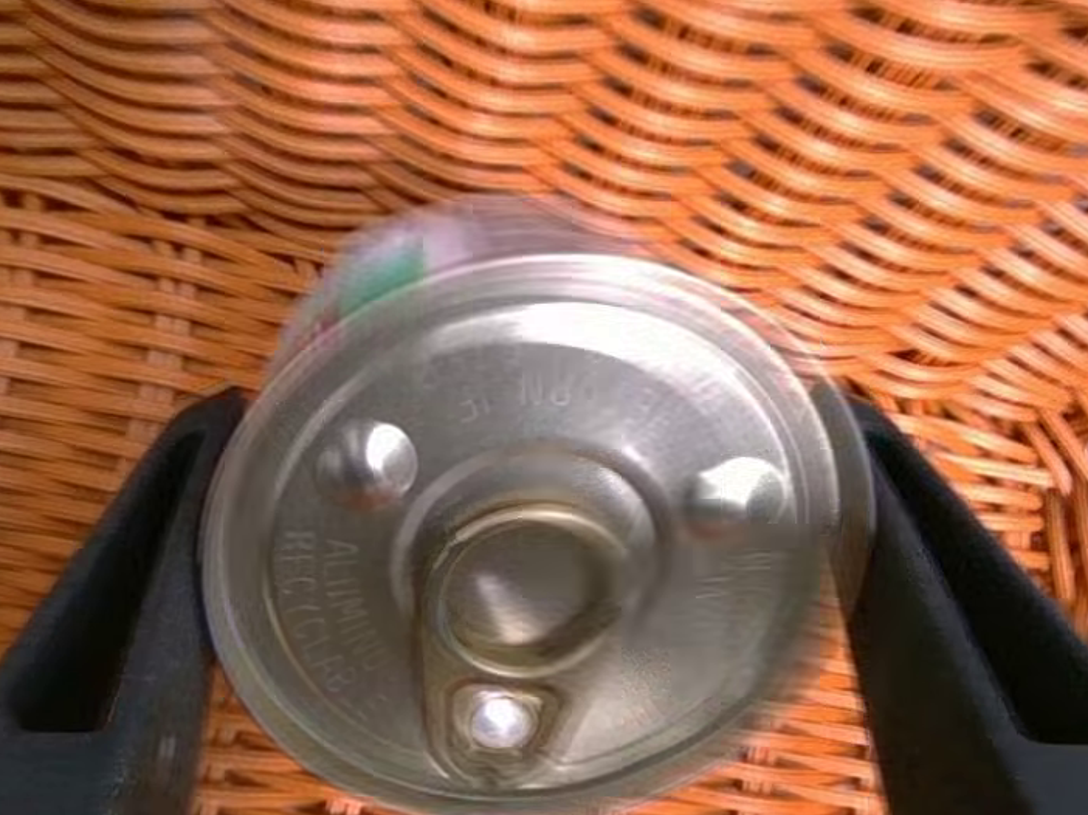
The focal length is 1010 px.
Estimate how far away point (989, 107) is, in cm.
12.2
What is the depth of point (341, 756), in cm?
10.7
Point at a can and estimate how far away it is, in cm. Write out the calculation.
Location: (537, 513)
Edges: (255, 402), (797, 670)
Apparent span = √((797 - 255)² + (670 - 402)²) = 605 px
True span ≈ 6.2 cm
Depth = focal length · true span / apparent span = 1010 · 6.2 / 605 = 10.4 cm
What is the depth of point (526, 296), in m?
0.089
